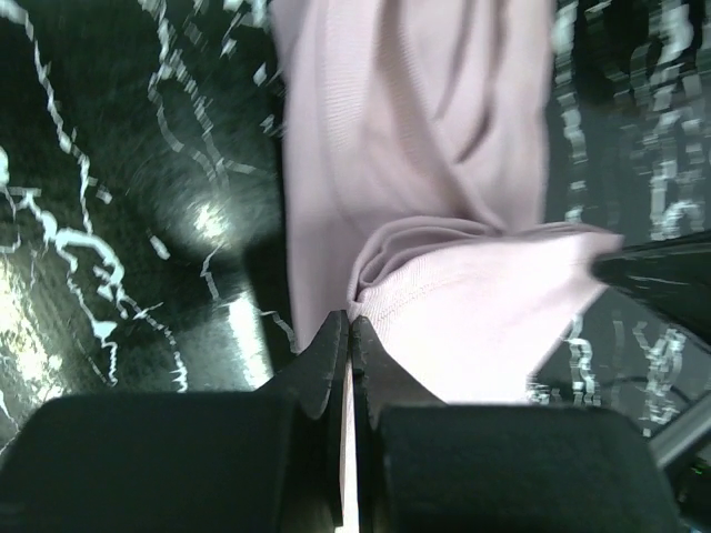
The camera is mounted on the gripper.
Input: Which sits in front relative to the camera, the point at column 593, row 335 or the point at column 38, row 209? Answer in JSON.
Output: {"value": "point at column 38, row 209"}
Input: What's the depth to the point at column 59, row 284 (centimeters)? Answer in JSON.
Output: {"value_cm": 16.4}
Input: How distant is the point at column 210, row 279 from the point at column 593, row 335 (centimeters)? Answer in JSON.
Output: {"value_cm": 29.3}
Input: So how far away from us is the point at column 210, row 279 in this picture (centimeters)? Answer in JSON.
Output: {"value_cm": 19.1}
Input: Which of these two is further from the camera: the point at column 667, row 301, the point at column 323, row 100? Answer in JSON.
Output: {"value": "point at column 667, row 301"}
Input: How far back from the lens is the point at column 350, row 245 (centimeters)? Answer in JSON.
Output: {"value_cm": 18.0}
